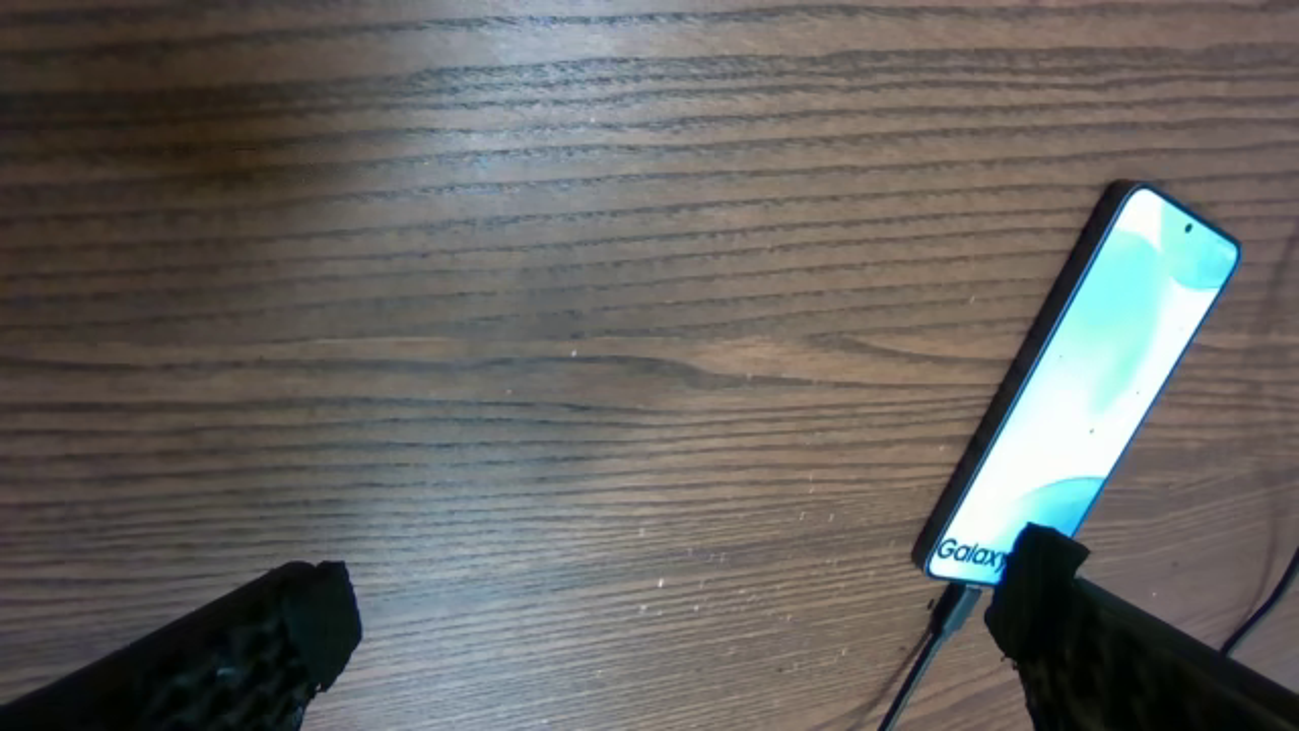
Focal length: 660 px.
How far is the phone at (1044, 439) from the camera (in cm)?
23.8
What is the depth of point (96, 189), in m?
0.127
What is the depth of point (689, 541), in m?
0.213
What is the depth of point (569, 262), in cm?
16.6
